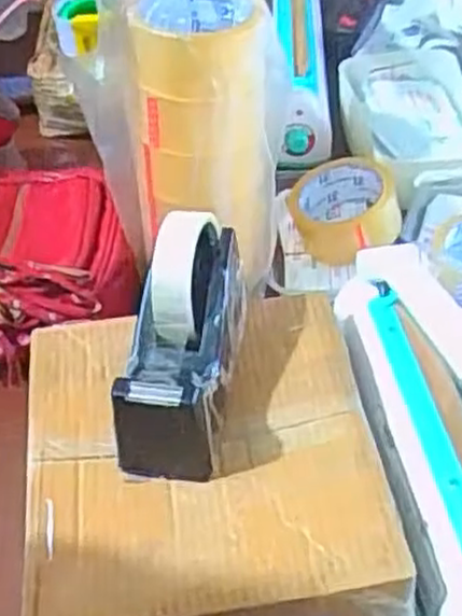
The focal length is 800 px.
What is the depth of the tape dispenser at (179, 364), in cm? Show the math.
Edges: (206, 213), (153, 479)
Real size ≈ 17.4 cm
Apparent size = √((206 - 153)² + (479 - 213)²) = 271 px
Distance = focal length × real size / apparent size = 800 × 17.4 / 271 = 51.4 cm
